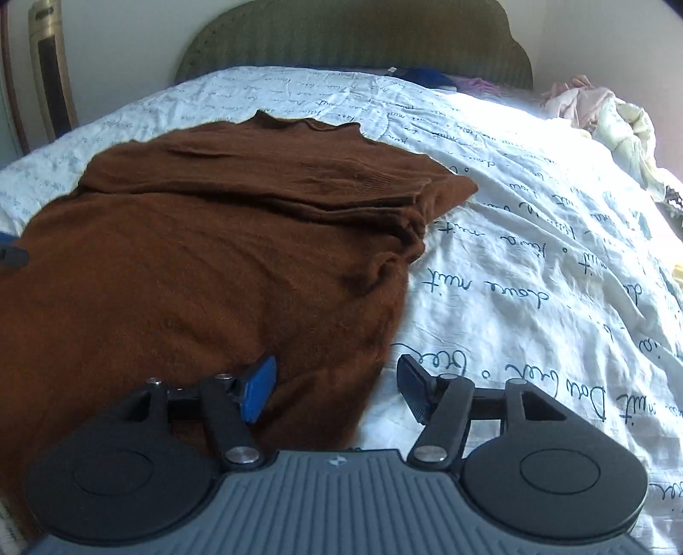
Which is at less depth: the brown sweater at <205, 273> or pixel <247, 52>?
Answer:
Closer: the brown sweater at <205, 273>
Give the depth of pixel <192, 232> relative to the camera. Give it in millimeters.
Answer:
Approximately 225 millimeters.
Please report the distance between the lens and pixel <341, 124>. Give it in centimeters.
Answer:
Roughly 40.3 centimeters.
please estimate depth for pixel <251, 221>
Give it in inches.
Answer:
9.4 inches, roughly.
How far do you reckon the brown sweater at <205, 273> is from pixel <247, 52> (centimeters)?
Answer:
It comes to 121.4 centimeters.
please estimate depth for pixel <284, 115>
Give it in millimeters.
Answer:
It's 464 millimeters away.
